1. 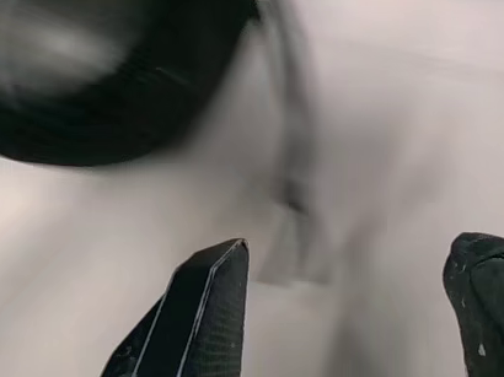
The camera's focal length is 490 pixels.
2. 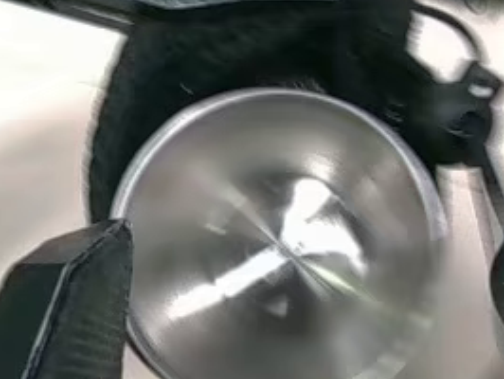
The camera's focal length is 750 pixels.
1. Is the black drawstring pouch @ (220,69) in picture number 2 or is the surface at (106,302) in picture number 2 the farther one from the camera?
black drawstring pouch @ (220,69) in picture number 2
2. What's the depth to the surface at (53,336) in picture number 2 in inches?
2.7
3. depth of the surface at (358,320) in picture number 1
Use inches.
5.7
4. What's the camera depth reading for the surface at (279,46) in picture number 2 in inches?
5.0
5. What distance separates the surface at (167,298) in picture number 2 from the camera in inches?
4.8
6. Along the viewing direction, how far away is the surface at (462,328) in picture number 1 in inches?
3.3
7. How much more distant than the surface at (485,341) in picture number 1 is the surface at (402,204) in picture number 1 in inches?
4.2
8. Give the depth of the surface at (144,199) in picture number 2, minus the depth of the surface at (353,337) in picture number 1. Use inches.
-0.8
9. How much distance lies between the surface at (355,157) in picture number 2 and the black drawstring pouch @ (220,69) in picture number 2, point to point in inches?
1.1
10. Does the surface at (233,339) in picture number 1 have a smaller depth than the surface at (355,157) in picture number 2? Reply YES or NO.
YES
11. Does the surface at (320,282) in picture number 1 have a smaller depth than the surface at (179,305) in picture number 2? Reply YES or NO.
NO
